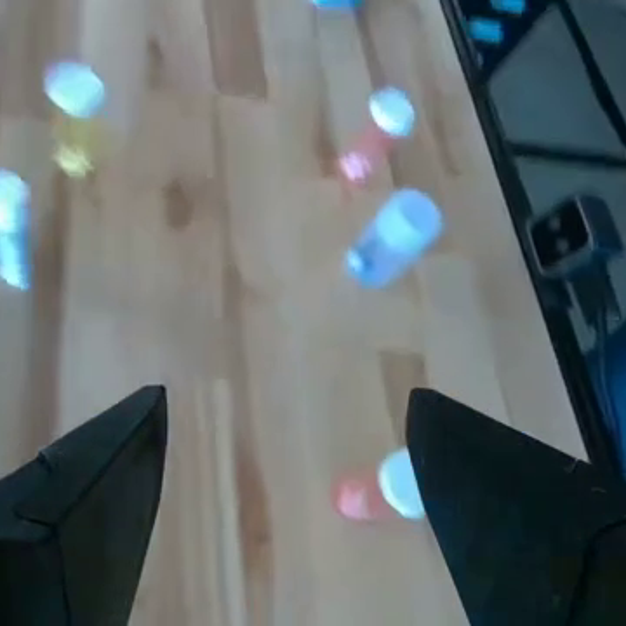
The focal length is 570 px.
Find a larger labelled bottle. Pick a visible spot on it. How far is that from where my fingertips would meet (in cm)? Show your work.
Where the fingertips would meet: pixel (299, 416), depth ~ 11.0 cm
Larger labelled bottle: pixel (407, 225), depth ~ 30.6 cm
Ahead = object depth - fingertip depth = 30.6 - 11.0 = 19.6 cm
Right of the fingertips ~ 7.7 cm
Down from the fingertips ~ -7.0 cm
Distance = sqrt(ahead**2 + right**2 + down**2) = sqrt(19.6**2 + 7.7**2 + (-7.0)**2) = 22.2 cm
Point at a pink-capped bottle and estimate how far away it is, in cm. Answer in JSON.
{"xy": [388, 105], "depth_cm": 34.0}
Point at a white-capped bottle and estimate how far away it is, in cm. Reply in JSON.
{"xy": [72, 84], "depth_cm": 28.4}
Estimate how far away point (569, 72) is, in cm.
197.7
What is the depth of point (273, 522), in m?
0.281
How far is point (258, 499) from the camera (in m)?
0.284
